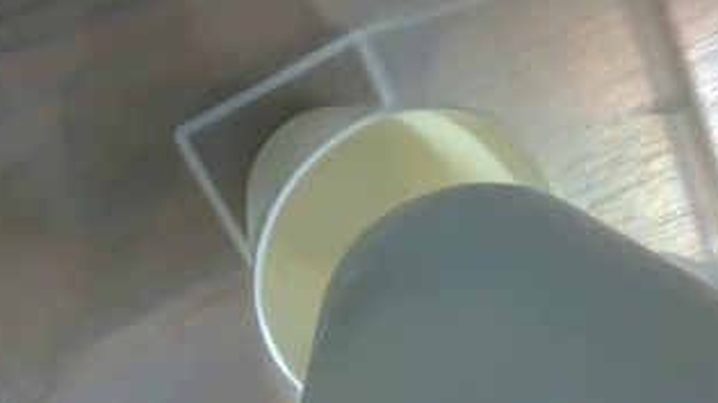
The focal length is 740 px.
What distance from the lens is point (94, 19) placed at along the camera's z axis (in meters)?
0.228

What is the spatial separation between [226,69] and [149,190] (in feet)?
0.157

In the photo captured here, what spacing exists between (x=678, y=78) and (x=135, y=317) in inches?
8.67

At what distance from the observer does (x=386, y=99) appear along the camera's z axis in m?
0.261

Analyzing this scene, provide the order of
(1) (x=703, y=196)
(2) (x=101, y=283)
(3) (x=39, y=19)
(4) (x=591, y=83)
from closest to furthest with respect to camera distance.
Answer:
(3) (x=39, y=19) < (2) (x=101, y=283) < (4) (x=591, y=83) < (1) (x=703, y=196)

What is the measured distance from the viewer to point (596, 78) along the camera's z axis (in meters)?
0.282

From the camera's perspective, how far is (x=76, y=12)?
22.6 cm

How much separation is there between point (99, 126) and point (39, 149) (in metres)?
0.020

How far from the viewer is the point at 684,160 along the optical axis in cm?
30.1

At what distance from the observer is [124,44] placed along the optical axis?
9.15 inches

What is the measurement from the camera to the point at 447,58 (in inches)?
10.42

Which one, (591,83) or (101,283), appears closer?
(101,283)

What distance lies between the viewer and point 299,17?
247 millimetres

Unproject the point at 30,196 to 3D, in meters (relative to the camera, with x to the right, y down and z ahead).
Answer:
(-0.108, -0.002, 0.235)

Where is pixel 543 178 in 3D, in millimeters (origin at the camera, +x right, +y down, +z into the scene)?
(68, -8, 285)

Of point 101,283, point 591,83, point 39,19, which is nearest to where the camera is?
point 39,19

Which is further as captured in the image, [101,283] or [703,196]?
[703,196]

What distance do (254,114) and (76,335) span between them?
0.099 m

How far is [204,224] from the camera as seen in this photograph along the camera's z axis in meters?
0.253

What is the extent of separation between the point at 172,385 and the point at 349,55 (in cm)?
13.4

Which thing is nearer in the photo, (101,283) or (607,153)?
(101,283)

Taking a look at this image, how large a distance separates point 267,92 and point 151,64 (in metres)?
0.039

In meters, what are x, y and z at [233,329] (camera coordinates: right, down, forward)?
(-0.046, 0.046, 0.264)
